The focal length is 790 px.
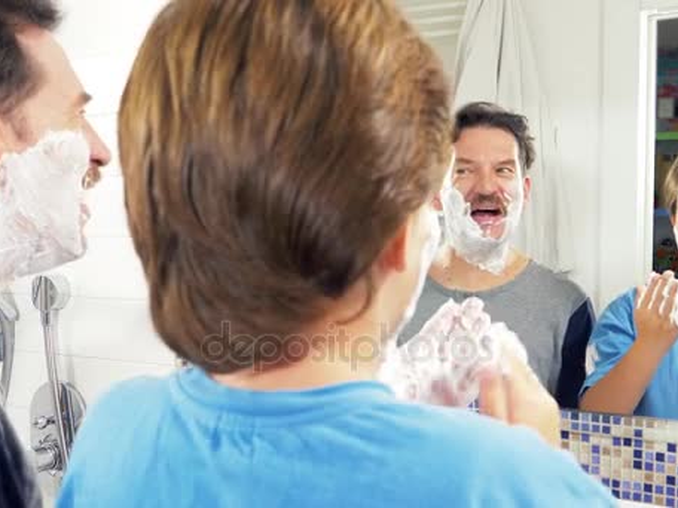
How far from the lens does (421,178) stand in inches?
20.6

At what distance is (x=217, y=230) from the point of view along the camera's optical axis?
19.6 inches

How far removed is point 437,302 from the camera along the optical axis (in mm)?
1270

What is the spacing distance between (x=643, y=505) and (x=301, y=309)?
0.88 m

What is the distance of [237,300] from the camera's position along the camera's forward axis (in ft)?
1.69

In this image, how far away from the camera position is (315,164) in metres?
0.48

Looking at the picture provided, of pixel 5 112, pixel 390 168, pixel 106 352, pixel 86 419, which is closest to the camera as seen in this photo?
pixel 390 168

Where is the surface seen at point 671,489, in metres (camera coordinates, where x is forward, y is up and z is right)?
(1.16, -0.35, 0.49)

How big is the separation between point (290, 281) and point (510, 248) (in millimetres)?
784

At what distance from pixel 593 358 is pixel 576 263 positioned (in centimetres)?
15

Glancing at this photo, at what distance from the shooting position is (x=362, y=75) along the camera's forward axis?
49cm

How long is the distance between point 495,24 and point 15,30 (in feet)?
2.29

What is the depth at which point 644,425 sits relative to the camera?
1173mm

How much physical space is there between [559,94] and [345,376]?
79cm

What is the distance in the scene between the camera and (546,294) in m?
1.23

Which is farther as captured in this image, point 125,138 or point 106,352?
point 106,352

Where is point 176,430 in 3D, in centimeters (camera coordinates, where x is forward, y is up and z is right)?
(55, -12, -11)

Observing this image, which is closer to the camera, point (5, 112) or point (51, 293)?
point (5, 112)

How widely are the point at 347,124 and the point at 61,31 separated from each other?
1.41 metres

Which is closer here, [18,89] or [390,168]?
[390,168]

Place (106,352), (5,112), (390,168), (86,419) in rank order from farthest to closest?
1. (106,352)
2. (5,112)
3. (86,419)
4. (390,168)

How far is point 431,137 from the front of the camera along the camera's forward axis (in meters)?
0.53

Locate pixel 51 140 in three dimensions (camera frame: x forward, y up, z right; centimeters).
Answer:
(114, 16, -41)
